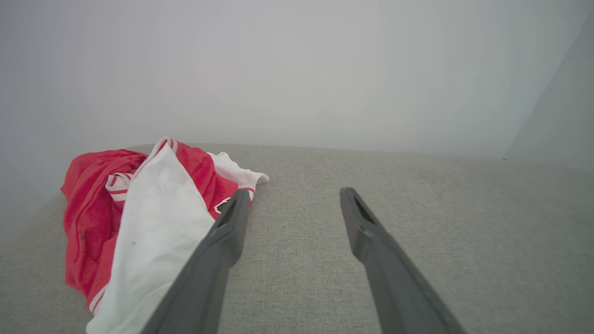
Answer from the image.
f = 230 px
**Question:** Of the garment at pixel (x=138, y=223) and the spot at (x=235, y=121), which is a longer way from the camera? Tell me briefly.
**Answer:** Probably the spot at (x=235, y=121).

**Question:** What's the depth to the spot at (x=378, y=245)? (in inches) Tell me briefly.
**Answer:** Looks like 2.9 in.

**Question:** i need the depth for the spot at (x=130, y=186)
(in inches) Tell me briefly.
**Answer:** The depth is 7.4 in.

**Question:** What's the z-distance of the spot at (x=76, y=184) from the camera? (in inches) Tell me briefly.
**Answer:** That's 10.4 in.

**Question:** the depth at the spot at (x=429, y=141)? (in inches) Tell me briefly.
**Answer:** The camera is 24.9 in from the spot at (x=429, y=141).

**Question:** From where this photo was taken, how far away is the spot at (x=503, y=143)? (in inches) Tell me briefly.
**Answer:** Somewhere near 25.8 in.

**Question:** Tell me the distance between the camera and the spot at (x=186, y=89). (in inches) Tell me briefly.
**Answer:** The camera is 20.5 in from the spot at (x=186, y=89).

